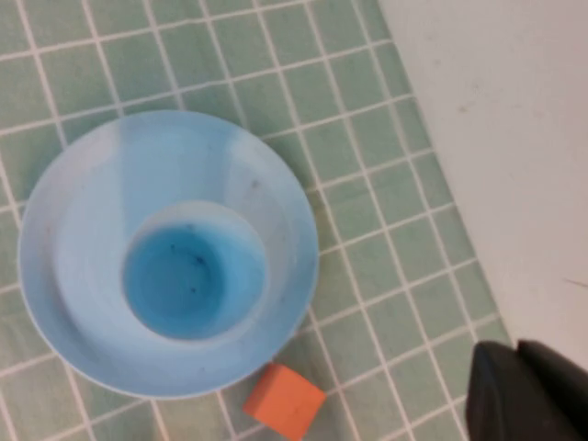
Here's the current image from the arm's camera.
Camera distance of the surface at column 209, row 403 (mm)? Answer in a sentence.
Measured from the camera, the surface at column 209, row 403 is 383 mm away.
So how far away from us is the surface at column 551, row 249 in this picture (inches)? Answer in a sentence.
The camera sees the surface at column 551, row 249 at a depth of 15.6 in.
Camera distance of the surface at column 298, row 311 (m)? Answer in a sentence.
Looking through the camera, the surface at column 298, row 311 is about 0.401 m away.
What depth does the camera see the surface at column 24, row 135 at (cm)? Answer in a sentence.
The estimated depth of the surface at column 24, row 135 from the camera is 38.0 cm.
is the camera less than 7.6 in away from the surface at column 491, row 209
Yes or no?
no
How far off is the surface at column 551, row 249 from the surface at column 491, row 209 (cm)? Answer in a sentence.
The distance of the surface at column 491, row 209 from the surface at column 551, row 249 is about 5.6 cm.
